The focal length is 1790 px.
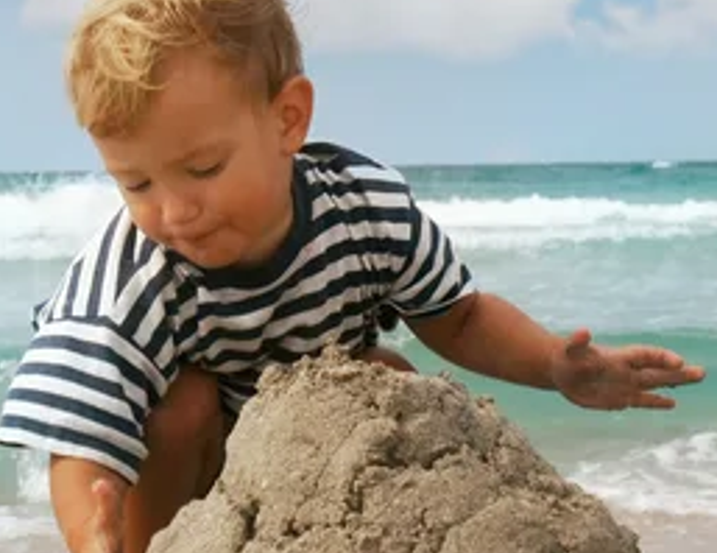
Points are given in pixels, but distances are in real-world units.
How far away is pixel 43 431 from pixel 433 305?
0.83m

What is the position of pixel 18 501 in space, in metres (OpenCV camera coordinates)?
(-1.05, 0.69, 5.61)

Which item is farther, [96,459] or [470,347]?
[470,347]

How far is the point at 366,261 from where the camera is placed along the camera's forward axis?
3245 millimetres

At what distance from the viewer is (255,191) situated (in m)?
2.94

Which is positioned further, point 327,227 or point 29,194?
point 29,194

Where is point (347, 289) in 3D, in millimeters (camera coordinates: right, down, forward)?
(-20, 22, 3225)

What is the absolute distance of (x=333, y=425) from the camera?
2779 mm

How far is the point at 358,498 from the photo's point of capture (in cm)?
271

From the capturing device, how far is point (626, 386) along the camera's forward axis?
11.0 feet

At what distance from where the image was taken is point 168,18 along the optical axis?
109 inches

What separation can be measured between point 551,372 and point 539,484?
62 centimetres

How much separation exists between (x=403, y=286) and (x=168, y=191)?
650 mm

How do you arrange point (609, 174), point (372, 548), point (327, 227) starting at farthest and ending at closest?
point (609, 174) > point (327, 227) > point (372, 548)

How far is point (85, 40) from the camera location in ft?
9.26

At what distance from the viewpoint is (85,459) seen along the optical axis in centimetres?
297

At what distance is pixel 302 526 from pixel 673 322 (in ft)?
24.0

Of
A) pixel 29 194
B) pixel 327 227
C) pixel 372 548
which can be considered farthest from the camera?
pixel 29 194

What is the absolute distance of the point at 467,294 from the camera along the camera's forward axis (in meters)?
3.50

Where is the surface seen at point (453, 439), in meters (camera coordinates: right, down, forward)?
(0.15, 0.25, 2.80)

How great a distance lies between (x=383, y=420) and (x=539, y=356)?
79cm

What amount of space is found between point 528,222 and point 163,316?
18.0 metres

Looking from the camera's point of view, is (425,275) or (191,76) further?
(425,275)
